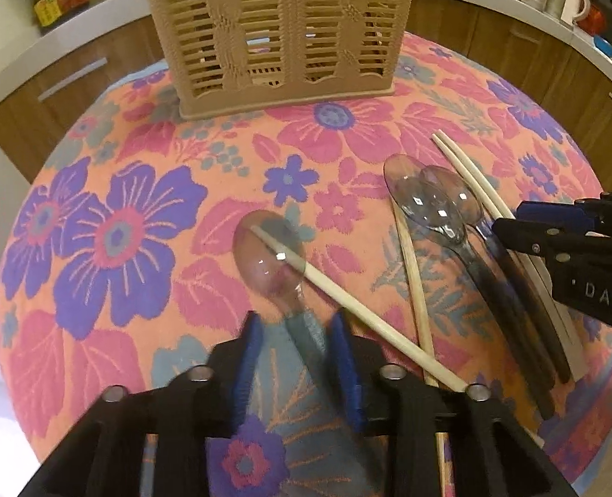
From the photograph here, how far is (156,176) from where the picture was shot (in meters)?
0.172

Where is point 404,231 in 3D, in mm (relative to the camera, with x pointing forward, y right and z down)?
(151, 54, -9)

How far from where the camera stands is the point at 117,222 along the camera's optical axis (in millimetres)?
155

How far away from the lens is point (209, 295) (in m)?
0.135

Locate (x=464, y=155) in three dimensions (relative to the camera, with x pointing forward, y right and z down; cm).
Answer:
(17.9, 11.5, -6.7)

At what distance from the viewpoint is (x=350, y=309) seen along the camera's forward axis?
0.424 feet

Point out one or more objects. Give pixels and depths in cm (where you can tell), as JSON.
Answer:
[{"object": "white counter", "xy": [64, 31]}, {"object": "clear plastic spoon", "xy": [268, 256]}, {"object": "beige slatted utensil basket", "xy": [275, 17], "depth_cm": 14.3}, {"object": "floral cloth", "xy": [120, 238], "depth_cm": 15.0}]

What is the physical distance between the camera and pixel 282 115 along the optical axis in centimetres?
20.1

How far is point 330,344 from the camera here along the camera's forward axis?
0.125m

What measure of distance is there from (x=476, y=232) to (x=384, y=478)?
0.473 feet

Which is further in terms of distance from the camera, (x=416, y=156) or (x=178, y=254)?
(x=416, y=156)

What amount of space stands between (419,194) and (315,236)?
6.8 centimetres

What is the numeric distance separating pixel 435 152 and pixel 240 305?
16.6 cm

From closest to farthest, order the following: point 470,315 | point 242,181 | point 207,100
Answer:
point 470,315, point 242,181, point 207,100

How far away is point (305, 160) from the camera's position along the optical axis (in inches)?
6.98

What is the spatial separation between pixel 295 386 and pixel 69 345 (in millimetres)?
131

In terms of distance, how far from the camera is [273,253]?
0.481ft

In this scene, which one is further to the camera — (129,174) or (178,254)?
(129,174)
